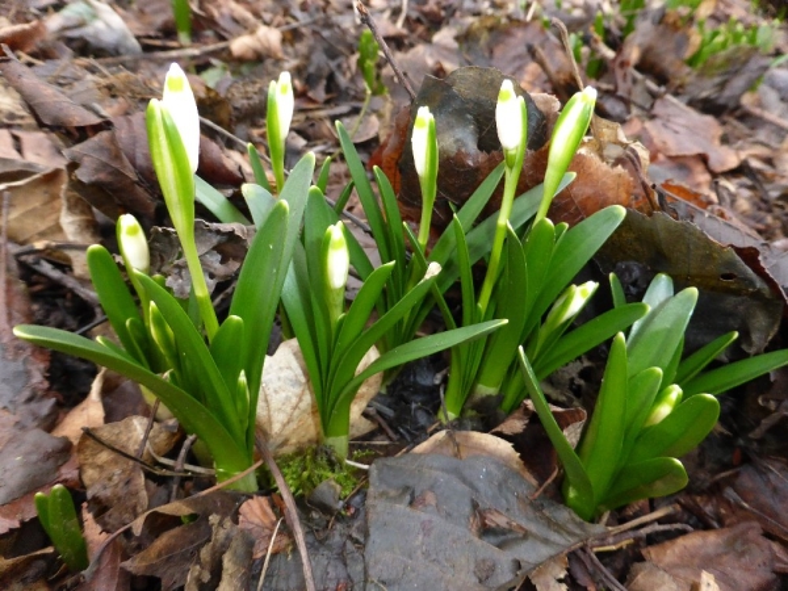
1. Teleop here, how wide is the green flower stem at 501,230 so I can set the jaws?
Looks like 0.3 cm.
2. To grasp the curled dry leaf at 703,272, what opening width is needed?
Around 4.0 cm, I'd say.
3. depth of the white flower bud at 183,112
22.2 cm.
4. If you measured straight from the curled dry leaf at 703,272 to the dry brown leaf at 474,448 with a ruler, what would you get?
I get 10.7 cm.
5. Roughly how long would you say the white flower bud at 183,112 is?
About 2.8 cm, I think.
